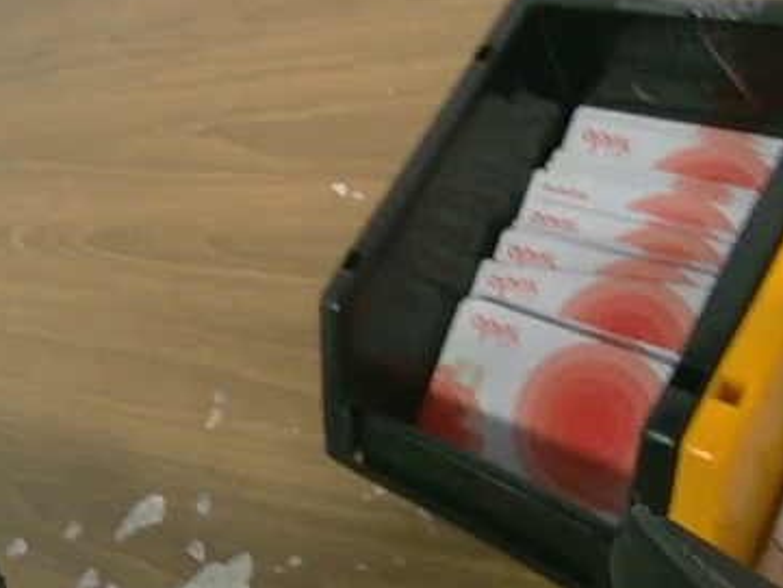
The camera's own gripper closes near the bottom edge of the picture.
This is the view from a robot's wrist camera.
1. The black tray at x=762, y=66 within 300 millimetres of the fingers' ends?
yep
